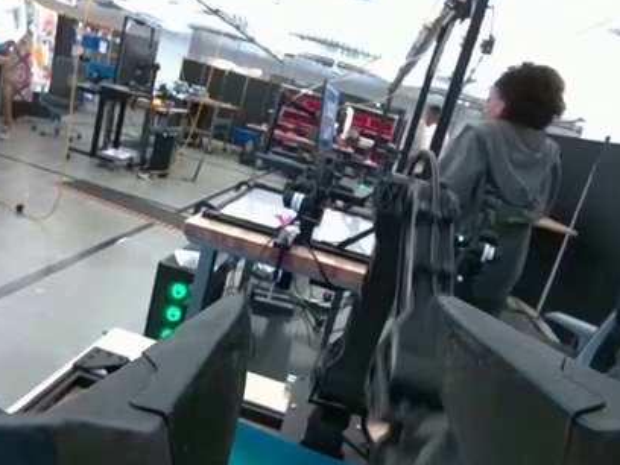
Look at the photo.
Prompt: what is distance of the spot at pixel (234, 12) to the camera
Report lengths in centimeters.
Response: About 527.0 cm from the camera.

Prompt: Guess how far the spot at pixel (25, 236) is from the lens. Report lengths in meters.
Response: The camera is 3.303 m from the spot at pixel (25, 236).

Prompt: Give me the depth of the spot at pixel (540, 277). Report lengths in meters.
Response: I'd estimate 3.864 m.

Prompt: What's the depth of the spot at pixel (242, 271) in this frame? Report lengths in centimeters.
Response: Looks like 275.1 cm.

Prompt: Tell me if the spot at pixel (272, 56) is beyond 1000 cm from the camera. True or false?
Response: False

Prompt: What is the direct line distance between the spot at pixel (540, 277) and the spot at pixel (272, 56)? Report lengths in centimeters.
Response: Estimated: 348.5 cm.

